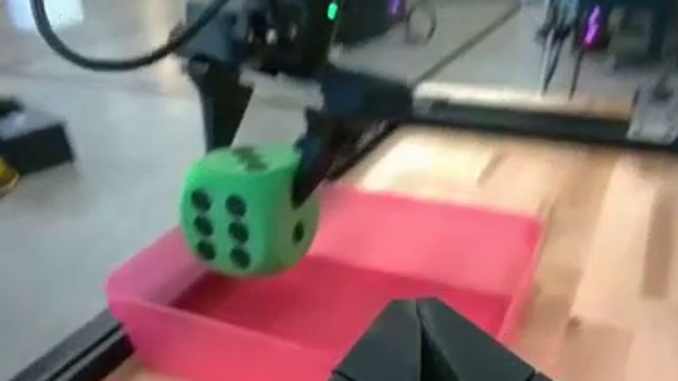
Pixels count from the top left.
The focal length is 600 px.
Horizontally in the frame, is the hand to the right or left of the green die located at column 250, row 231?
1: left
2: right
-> 2
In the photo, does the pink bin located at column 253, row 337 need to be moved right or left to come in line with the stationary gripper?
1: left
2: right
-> 2
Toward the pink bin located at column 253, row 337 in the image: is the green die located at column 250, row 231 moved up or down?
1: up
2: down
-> 2
